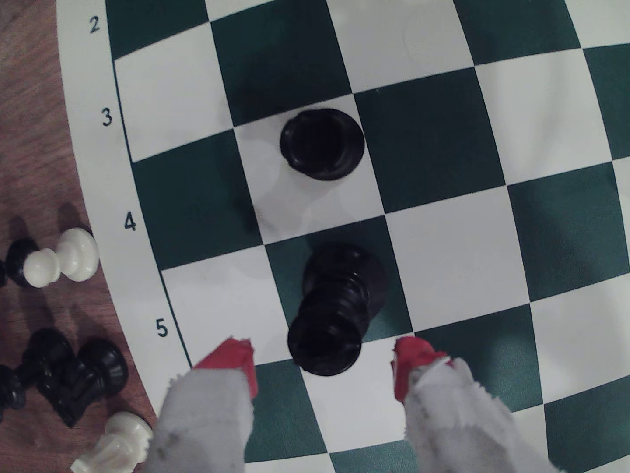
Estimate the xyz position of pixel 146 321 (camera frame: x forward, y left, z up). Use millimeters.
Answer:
(169, 56, -28)

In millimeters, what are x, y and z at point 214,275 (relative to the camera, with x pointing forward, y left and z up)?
(163, 31, -12)

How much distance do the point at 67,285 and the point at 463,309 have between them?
0.13 meters

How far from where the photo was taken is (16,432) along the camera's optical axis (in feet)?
0.63

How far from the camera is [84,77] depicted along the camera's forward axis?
0.529 feet

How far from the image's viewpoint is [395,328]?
0.16m

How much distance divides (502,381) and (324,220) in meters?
0.07

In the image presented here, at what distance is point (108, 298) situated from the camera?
0.561 ft

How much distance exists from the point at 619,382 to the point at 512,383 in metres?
0.04

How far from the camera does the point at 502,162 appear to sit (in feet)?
0.48

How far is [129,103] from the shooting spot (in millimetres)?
160

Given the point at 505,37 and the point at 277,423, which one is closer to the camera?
the point at 505,37

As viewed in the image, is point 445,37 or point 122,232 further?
point 122,232

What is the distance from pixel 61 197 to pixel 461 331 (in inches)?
5.50

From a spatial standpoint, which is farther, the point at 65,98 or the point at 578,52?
the point at 65,98

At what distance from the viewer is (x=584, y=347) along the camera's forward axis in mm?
148

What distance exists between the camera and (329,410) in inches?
6.46

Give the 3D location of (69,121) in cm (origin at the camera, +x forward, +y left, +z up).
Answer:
(16.4, 8.6, 4.0)

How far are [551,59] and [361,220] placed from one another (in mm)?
76

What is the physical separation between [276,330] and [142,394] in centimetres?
5.8

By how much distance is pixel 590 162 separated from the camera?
14.1 centimetres
